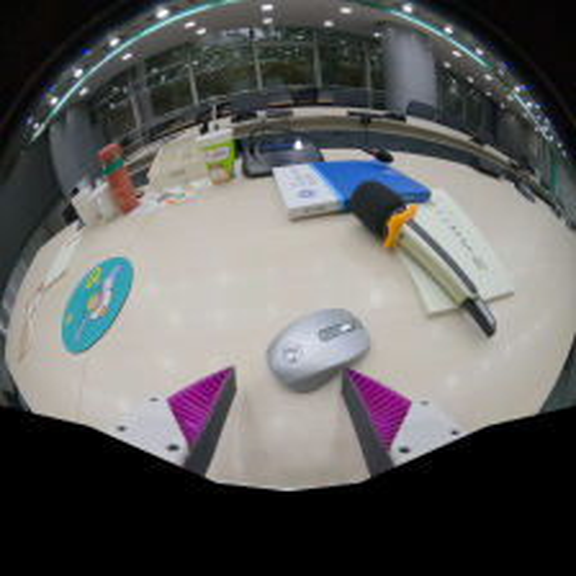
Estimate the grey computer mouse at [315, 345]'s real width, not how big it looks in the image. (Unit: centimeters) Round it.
Close to 6 cm.
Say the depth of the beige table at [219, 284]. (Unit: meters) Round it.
0.29 m or so.
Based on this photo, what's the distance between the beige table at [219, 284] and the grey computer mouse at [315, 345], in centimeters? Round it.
Roughly 16 cm in a straight line.
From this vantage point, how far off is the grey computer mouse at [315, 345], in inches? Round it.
About 7 in from the camera.
